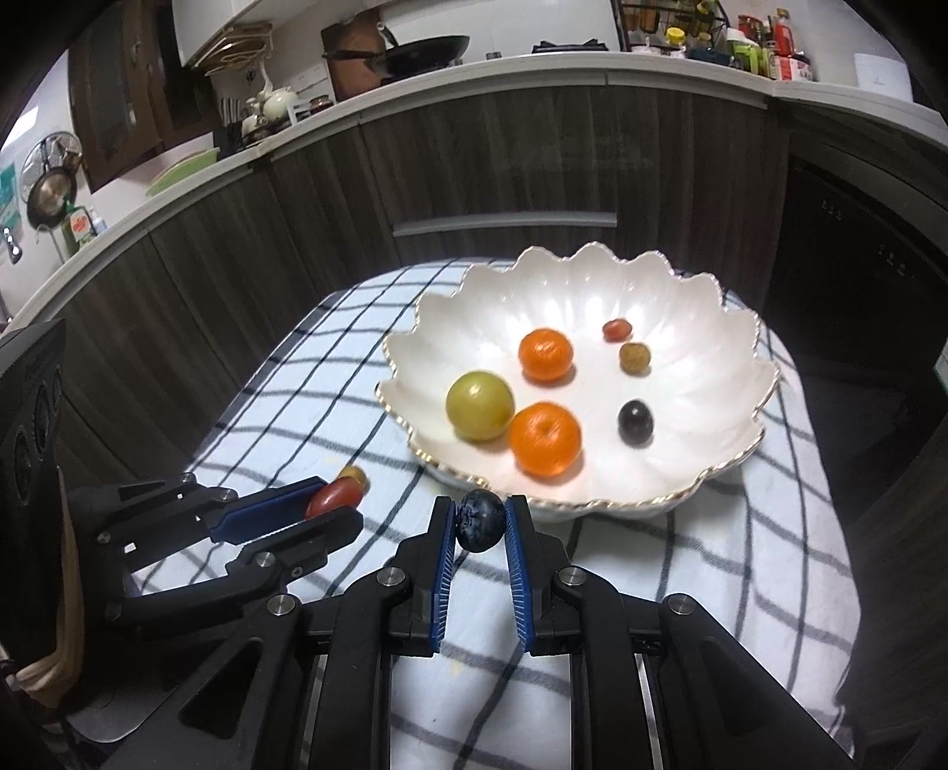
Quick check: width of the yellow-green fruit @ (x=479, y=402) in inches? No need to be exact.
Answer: approx. 2 inches
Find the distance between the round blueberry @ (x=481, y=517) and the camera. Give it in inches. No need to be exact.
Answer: approx. 4 inches
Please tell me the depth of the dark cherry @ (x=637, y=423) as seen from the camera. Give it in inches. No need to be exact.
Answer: approx. 9 inches
